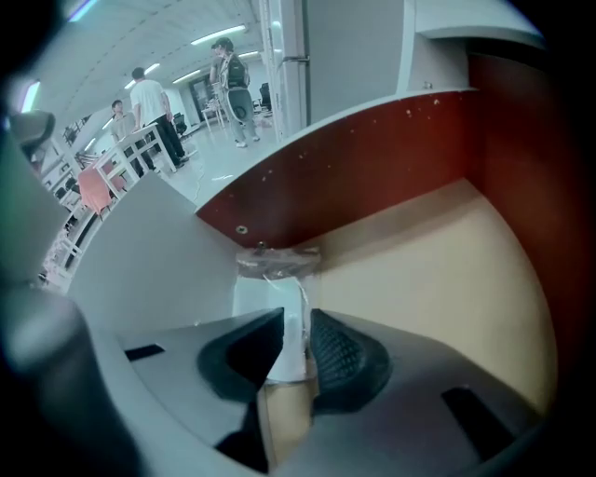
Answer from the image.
* **the spot at pixel (x=315, y=117) camera distance:** 30 cm
* **lens-to-spot at pixel (x=271, y=140) distance:** 194 cm
* **viewer distance to the spot at pixel (x=237, y=126):** 150 cm
* **distant one of the spot at pixel (x=331, y=112), the spot at pixel (x=216, y=180):** The spot at pixel (x=216, y=180)
* **depth at the spot at pixel (x=315, y=113):** 29 cm
* **straight-line distance the spot at pixel (x=216, y=180) to the spot at pixel (x=315, y=117):** 137 cm
* **spatial distance the spot at pixel (x=315, y=113) to the spot at pixel (x=331, y=112):** 5 cm
